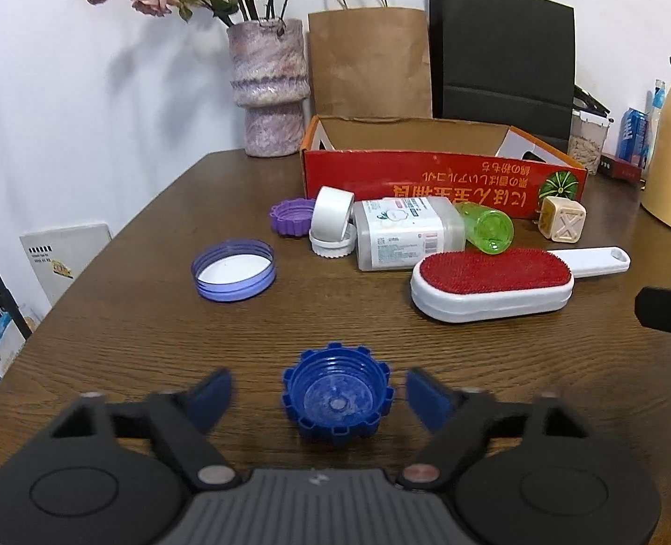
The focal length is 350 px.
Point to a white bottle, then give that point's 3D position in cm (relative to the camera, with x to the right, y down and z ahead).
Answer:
(407,239), at (5.3, -2.5, 25.7)

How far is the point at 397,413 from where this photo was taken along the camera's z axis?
172 millimetres

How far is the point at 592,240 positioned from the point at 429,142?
1.015ft

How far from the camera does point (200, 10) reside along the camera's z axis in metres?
0.512

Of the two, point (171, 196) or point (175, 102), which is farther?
point (175, 102)

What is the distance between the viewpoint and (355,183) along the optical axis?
1.135 feet

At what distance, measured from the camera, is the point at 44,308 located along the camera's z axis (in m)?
0.981

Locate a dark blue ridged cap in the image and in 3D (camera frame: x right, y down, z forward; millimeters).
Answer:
(336, 398), at (1, 64, 169)

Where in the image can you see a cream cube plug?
(564, 218)

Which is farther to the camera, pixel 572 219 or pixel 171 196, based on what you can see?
pixel 171 196

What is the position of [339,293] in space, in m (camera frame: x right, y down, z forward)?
(0.003, 0.016, 0.259)

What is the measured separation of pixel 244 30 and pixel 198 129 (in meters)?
0.274

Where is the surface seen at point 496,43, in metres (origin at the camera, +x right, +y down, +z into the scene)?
(0.271, -0.383, 0.444)

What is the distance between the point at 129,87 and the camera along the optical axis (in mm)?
592

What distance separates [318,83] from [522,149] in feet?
1.202

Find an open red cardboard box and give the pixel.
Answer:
[439,181]

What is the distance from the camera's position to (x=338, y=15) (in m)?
0.490

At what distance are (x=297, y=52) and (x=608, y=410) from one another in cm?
60.1

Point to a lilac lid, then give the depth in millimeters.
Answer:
(233, 270), 275 millimeters

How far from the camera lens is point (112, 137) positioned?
65.7 cm

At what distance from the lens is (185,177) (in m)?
0.527

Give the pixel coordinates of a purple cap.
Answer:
(292,216)

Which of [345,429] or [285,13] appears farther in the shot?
[285,13]
